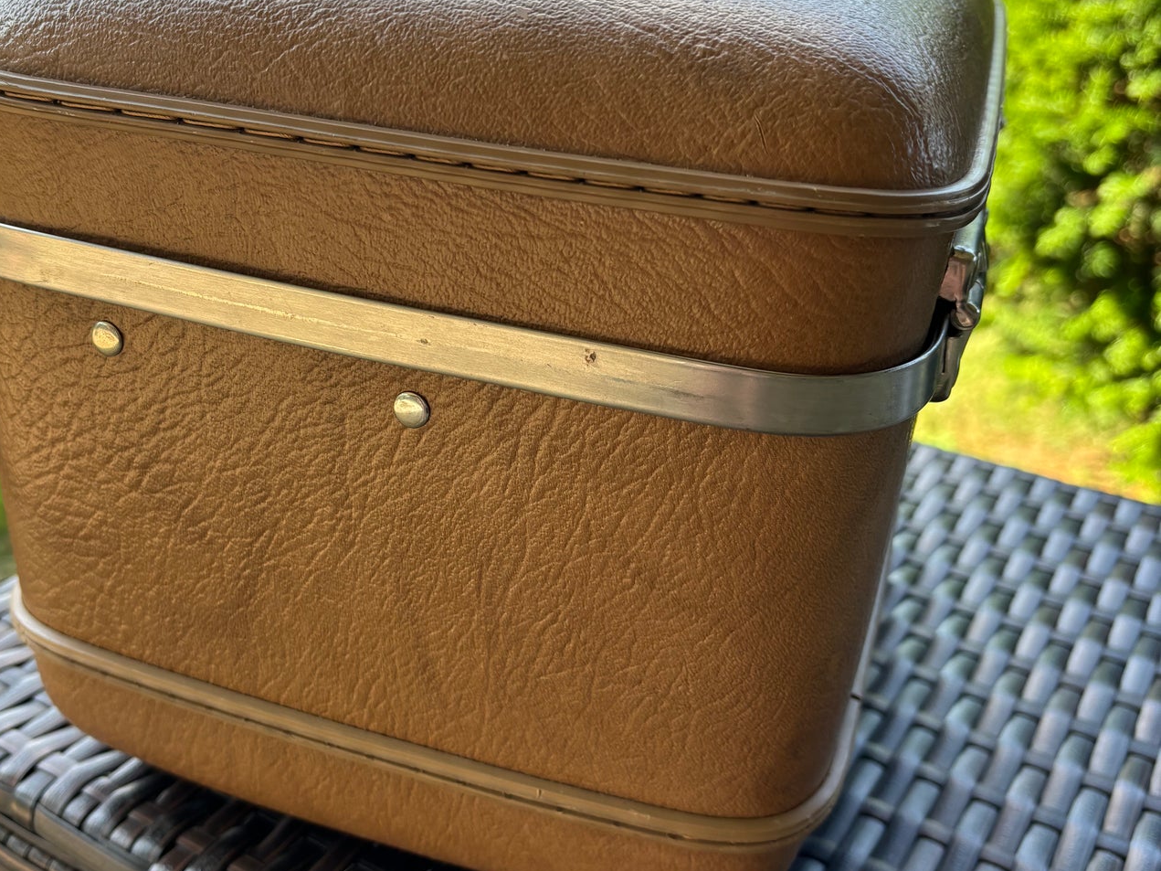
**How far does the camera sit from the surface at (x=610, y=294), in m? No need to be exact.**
about 0.37 meters

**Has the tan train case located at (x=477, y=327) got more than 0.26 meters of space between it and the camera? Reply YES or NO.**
YES

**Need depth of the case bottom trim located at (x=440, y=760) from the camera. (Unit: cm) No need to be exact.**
about 43 centimeters

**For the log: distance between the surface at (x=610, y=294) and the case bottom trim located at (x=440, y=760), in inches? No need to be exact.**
about 5 inches

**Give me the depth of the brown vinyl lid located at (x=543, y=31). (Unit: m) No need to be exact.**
about 0.37 meters

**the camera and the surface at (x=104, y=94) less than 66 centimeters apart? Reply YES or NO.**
YES

